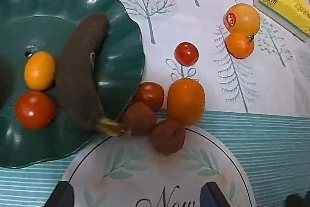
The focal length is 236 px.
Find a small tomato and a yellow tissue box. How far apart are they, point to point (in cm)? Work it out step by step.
Small tomato: at (186, 53), depth ≈ 25.3 cm
Yellow tissue box: at (287, 7), depth ≈ 32.9 cm
Difference in the image plane ≈ 26.6 cm
Depth difference = 32.9 − 25.3 = 7.6 cm
Distance = √(difference in the image plane² + depth difference²) = √(26.6² + 7.6²) = 27.7 cm
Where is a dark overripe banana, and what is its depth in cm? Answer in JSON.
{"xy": [80, 70], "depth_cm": 19.9}
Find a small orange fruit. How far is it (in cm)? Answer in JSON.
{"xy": [39, 70], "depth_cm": 19.5}
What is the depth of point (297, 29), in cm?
35.5
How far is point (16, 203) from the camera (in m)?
0.182
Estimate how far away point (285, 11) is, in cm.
33.7
